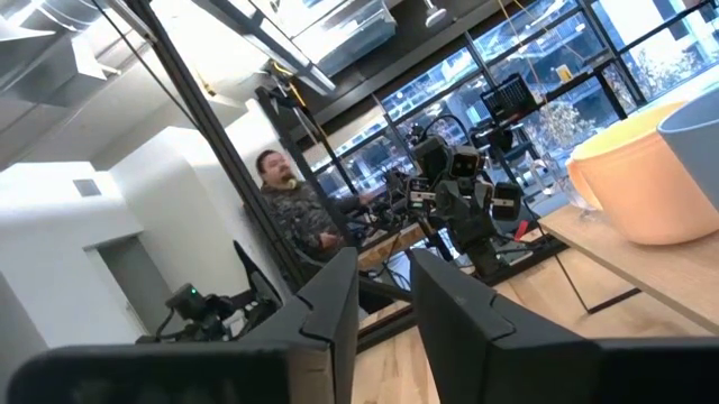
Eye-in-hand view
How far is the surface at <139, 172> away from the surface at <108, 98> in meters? 1.02 m
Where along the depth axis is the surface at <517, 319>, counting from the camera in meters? 0.07 m
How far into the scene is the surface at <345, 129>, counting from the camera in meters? 4.17 m
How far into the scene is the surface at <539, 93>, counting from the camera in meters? 3.98 m
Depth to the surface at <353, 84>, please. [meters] 4.10 m
